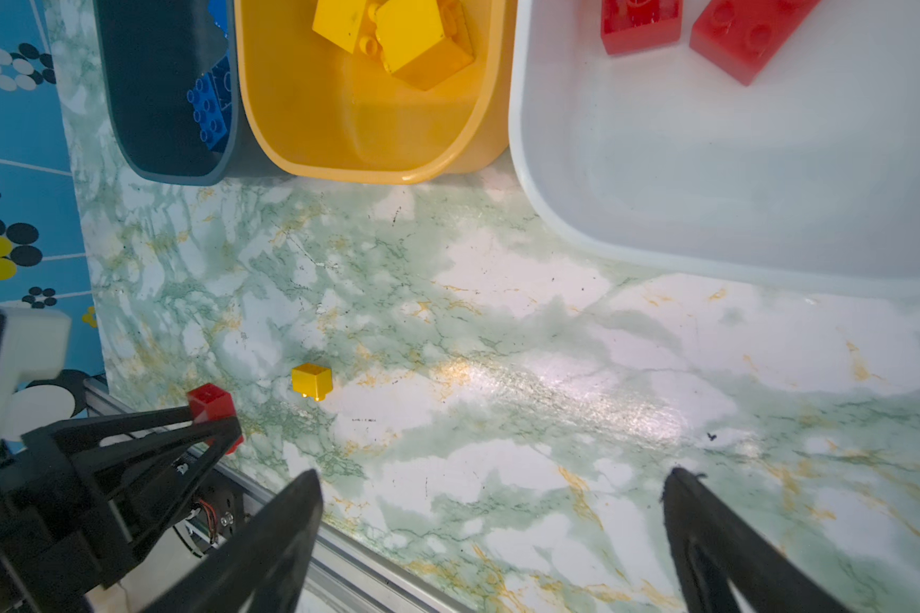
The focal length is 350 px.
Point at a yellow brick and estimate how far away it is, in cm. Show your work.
Pixel: (422, 24)
Edge pixels: (382, 58), (462, 8)
Apparent span = √((462 - 382)² + (58 - 8)²) = 94 px
Physical span ≈ 5.0 cm
Distance from the camera = focal length × physical span / apparent span = 350 × 5.0 / 94 = 18.6 cm
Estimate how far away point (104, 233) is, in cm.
46.1
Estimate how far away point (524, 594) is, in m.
0.253
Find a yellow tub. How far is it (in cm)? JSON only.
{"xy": [341, 124], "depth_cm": 24.9}
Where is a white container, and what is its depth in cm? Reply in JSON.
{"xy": [799, 181], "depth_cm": 15.2}
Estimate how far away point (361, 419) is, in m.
0.300
